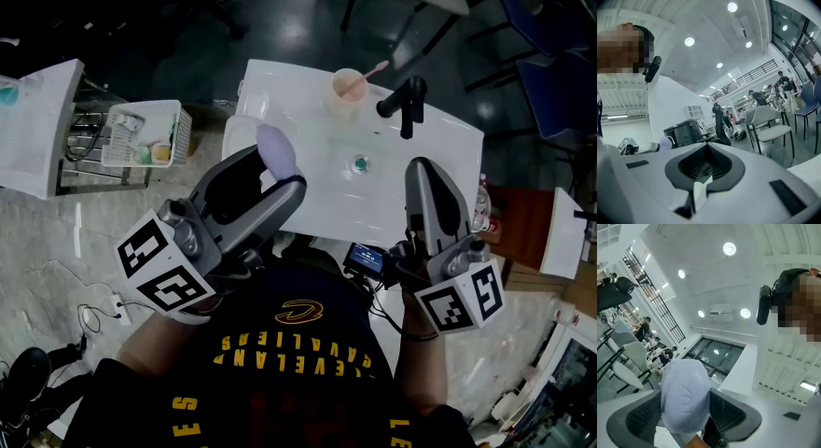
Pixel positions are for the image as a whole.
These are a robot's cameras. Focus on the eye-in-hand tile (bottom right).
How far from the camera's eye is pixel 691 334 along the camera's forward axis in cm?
732.8

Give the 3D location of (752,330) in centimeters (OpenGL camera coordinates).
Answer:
(264.7, 35.2, -557.3)

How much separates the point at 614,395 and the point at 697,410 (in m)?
1.476

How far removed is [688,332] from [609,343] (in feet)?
21.574

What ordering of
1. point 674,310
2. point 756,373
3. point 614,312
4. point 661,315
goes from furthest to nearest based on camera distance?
1. point 674,310
2. point 661,315
3. point 614,312
4. point 756,373

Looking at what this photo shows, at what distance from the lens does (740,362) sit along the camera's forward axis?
428.5cm

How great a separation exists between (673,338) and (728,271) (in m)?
5.334

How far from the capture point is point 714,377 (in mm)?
4459

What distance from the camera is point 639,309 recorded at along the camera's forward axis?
15.847ft

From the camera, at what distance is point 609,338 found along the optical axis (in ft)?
2.882

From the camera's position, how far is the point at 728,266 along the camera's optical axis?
163.79 inches

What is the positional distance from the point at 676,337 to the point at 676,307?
2.340 m

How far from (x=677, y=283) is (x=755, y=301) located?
5.109 metres

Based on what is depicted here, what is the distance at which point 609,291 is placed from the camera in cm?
48.8

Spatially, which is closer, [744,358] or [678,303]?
[744,358]

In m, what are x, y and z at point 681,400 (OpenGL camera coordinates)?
(-0.023, -0.061, -0.071)

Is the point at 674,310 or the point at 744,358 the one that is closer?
the point at 744,358

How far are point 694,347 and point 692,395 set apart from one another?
264.10 inches

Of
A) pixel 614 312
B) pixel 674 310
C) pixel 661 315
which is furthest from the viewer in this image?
pixel 674 310

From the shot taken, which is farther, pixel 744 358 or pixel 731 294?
pixel 731 294

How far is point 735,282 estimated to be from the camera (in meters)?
4.548

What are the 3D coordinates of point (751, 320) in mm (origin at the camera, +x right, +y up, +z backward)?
(2444, 878, -5287)

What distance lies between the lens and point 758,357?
2.170m
